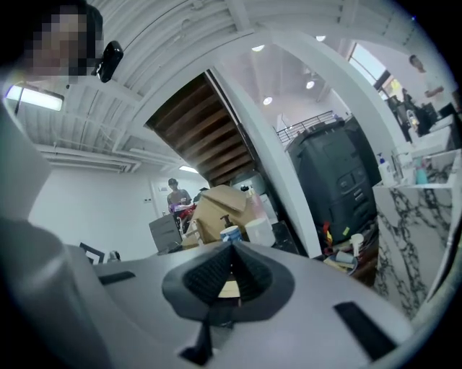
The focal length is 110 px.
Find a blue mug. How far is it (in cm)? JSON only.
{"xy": [229, 234], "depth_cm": 36.7}
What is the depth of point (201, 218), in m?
0.660
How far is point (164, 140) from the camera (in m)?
1.652
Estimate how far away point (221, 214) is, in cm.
60.6
